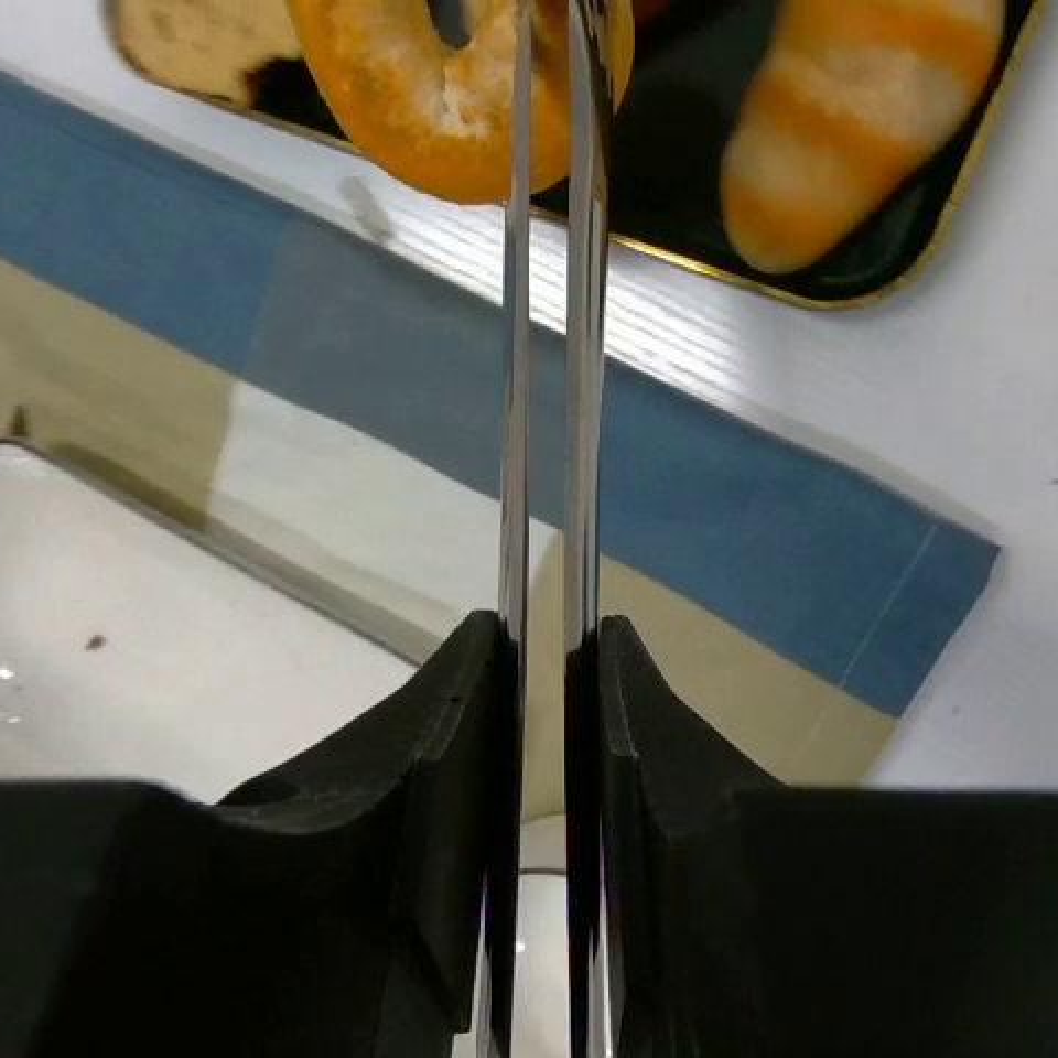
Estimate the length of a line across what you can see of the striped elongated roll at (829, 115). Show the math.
True size: about 5.4 cm
Edges: (751, 86), (930, 154)
Size in pixels = sqrt((930 - 751)^2 + (154 - 86)^2) = 191 px
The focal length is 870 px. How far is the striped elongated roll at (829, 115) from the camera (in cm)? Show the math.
Distance from the camera = focal length * true size / size in pixels = 870 * 5.4 / 191 = 24.6 cm
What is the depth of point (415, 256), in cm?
31.5
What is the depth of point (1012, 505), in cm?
26.6
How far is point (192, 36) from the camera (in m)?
0.30
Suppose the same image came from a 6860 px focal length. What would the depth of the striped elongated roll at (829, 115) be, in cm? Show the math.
Distance from the camera = focal length * true size / size in pixels = 6860 * 5.4 / 191 = 193.9 cm
